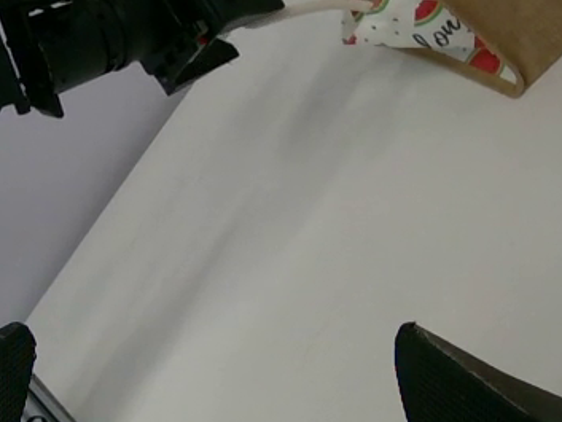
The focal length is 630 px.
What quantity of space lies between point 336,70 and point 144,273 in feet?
1.086

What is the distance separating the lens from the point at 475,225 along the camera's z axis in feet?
1.671

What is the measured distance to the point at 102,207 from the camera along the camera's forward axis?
930mm

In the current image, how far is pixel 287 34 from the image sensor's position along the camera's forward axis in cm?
87.6

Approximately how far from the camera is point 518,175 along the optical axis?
0.513m

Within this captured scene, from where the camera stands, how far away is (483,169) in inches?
21.17

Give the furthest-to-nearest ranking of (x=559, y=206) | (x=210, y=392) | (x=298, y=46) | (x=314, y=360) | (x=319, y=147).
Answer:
(x=298, y=46) → (x=319, y=147) → (x=210, y=392) → (x=314, y=360) → (x=559, y=206)

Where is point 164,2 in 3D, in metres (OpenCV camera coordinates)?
(-0.088, -0.157, 0.473)

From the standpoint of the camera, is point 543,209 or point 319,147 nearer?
point 543,209

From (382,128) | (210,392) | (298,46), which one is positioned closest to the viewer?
(210,392)

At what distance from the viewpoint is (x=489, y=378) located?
0.106 meters

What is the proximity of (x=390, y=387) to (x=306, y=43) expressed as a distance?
1.667 feet

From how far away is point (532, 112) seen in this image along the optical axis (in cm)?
54.4

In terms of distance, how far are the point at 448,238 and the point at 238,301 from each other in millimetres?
214

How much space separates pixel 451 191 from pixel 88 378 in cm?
44.3

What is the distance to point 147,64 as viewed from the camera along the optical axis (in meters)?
0.509

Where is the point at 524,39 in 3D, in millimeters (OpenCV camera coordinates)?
(200, -141, 544)

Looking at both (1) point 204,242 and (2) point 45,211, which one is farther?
(2) point 45,211

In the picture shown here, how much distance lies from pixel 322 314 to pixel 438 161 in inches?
6.74

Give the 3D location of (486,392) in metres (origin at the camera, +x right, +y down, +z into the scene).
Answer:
(0.032, 0.028, 0.099)

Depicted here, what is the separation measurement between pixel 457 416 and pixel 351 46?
2.279 feet

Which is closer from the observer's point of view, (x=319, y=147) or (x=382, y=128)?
(x=382, y=128)

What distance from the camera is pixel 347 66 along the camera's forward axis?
2.436 feet
